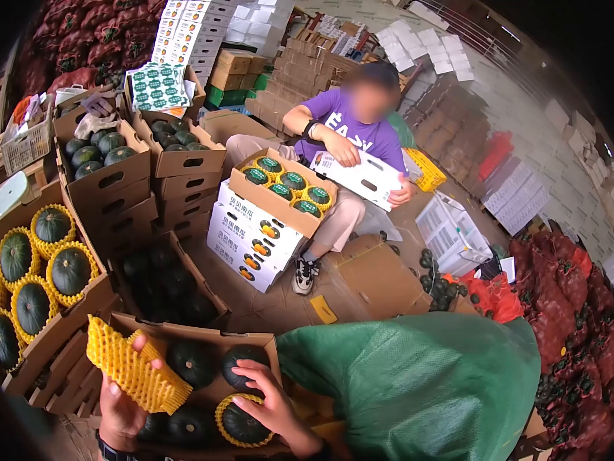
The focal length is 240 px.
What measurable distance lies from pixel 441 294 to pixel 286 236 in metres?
1.184

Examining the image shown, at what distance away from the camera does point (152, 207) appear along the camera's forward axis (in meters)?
0.581

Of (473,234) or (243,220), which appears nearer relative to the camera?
(243,220)

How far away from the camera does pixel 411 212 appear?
6.360 feet

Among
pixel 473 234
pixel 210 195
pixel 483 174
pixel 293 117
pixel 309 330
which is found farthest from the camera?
pixel 483 174

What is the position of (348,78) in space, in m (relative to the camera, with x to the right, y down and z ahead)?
(0.155, -0.610, 0.793)

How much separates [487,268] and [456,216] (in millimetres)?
548

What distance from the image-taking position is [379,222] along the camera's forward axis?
61.92 inches

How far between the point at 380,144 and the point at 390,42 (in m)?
3.365

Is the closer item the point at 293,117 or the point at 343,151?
the point at 343,151

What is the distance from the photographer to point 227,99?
5.323ft

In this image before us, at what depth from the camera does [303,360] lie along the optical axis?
0.538m

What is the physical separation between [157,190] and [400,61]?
3874mm

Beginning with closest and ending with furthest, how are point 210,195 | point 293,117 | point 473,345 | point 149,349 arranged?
point 149,349
point 473,345
point 293,117
point 210,195

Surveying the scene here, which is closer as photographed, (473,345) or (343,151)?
(473,345)

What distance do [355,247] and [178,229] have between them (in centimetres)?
88.2

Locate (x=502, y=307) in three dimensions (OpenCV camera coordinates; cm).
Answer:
(160.7, 66.0, 137.6)

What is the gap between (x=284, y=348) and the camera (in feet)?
1.914

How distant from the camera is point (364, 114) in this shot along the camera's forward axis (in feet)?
2.754

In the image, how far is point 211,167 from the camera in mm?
726

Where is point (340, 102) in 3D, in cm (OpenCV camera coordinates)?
(13.1, -52.1, 85.8)

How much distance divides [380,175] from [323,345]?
1.873ft

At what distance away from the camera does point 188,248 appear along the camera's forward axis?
3.143 ft
